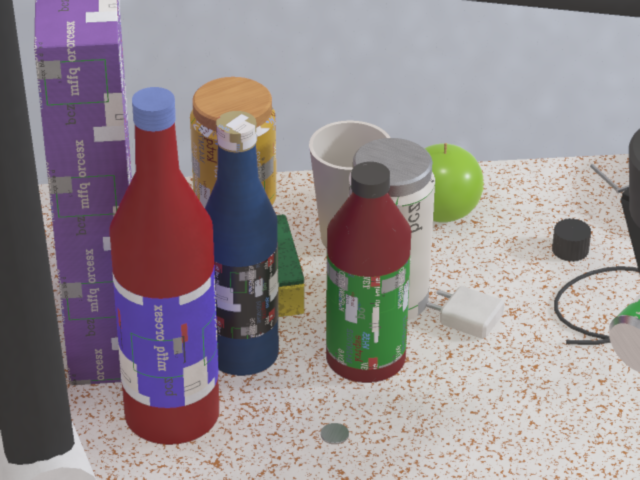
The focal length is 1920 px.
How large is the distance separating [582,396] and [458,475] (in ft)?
0.451

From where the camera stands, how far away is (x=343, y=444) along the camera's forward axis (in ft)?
4.929

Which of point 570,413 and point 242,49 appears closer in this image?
point 570,413

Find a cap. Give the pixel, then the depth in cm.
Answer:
(571, 239), 166.7 cm

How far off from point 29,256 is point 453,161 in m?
0.611

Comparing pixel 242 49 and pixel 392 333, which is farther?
pixel 242 49

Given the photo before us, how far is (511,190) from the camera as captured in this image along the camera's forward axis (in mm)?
1760

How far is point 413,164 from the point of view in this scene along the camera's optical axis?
1537mm

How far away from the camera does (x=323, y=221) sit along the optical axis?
1.671 m

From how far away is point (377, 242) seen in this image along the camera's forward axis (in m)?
1.474

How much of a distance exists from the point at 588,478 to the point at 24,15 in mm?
846

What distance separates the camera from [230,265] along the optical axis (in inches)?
58.71

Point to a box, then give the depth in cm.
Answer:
(84, 170), 142.0 cm

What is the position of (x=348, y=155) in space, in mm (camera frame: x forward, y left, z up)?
(1683, -25, 74)

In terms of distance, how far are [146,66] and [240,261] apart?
0.614m

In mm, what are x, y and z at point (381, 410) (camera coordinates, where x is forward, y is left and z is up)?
(1532, -49, -136)

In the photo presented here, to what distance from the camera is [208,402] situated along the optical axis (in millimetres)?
1495

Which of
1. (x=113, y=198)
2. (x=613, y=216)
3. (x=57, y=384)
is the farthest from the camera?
(x=613, y=216)

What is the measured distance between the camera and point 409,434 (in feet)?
4.958
